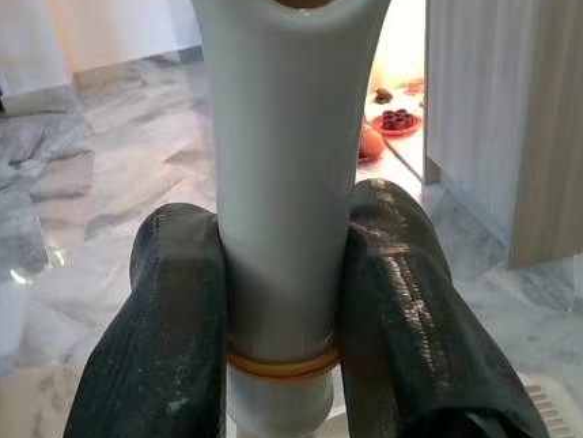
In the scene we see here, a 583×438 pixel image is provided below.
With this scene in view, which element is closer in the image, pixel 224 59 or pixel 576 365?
pixel 224 59

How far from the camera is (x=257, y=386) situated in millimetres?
96

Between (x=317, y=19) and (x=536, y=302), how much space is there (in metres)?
1.212

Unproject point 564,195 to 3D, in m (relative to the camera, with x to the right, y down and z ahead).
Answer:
(0.546, -0.049, 1.170)

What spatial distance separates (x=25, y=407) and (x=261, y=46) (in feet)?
3.877

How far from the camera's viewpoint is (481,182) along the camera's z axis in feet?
4.146

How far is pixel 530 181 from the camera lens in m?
1.131

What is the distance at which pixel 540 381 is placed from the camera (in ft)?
1.565

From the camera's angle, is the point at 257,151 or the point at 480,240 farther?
the point at 480,240

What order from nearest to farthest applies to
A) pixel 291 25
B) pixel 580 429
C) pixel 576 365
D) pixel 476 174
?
pixel 291 25
pixel 580 429
pixel 576 365
pixel 476 174

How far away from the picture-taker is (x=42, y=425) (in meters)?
1.015

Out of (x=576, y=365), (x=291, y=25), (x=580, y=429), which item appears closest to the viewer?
(x=291, y=25)

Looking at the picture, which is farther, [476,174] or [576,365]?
[476,174]

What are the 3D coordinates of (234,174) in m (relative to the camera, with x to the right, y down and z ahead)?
(-0.008, -0.006, 0.076)

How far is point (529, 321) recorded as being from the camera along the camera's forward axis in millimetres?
1119

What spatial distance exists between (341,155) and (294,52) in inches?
0.70

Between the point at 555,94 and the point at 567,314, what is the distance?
1.380 ft

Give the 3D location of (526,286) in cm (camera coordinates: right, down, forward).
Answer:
(48.2, 13.8, 120.1)

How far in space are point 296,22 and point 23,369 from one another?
49.87 inches

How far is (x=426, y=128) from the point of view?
147.7 centimetres

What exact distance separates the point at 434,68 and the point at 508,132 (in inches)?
12.44

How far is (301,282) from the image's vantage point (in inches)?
3.27

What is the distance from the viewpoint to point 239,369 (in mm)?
92
